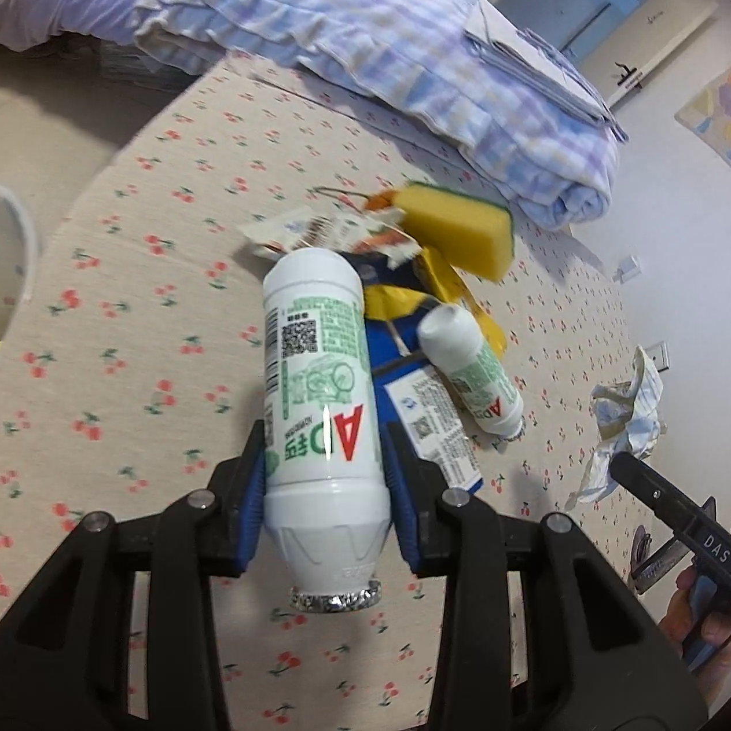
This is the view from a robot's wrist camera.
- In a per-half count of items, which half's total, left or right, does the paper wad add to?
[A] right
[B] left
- A
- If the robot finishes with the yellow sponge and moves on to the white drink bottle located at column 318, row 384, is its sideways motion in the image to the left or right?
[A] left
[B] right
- A
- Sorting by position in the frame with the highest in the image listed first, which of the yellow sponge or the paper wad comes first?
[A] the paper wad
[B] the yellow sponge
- B
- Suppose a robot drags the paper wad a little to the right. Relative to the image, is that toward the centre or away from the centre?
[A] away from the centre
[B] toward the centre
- A
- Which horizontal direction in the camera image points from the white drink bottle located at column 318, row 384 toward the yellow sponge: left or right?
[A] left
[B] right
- B
